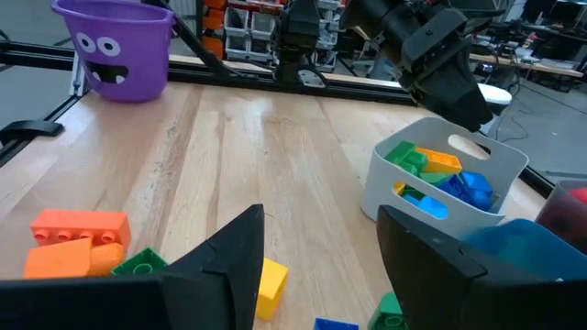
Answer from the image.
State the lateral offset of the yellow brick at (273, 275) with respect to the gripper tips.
2.8 centimetres left
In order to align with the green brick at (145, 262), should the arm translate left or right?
Left
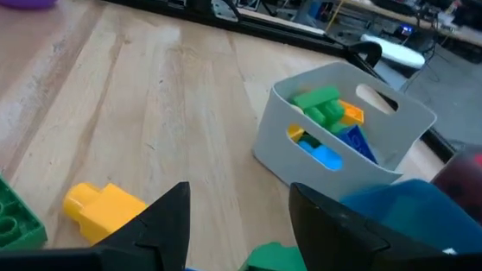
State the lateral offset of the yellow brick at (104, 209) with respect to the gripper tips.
8.4 centimetres left
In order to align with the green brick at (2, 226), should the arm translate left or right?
Left
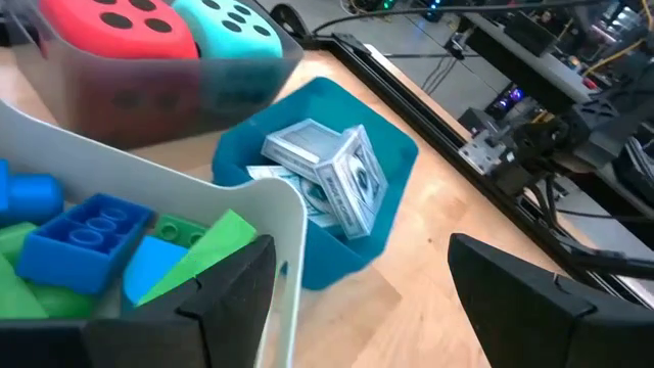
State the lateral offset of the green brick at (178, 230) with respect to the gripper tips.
9.6 centimetres left
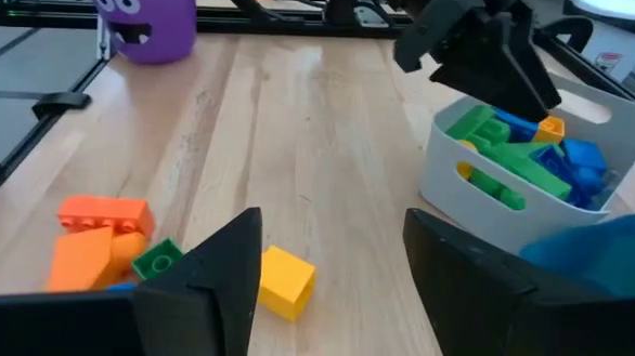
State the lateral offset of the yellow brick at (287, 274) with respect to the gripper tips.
2.2 centimetres left
